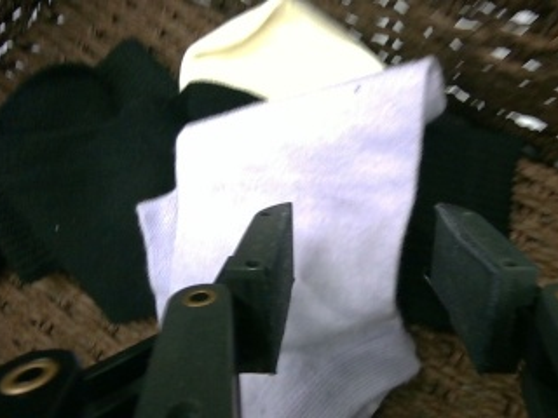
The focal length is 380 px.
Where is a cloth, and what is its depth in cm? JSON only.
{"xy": [70, 152], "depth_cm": 14.3}
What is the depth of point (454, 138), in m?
0.133
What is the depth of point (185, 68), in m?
0.157
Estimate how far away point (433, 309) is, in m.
0.134
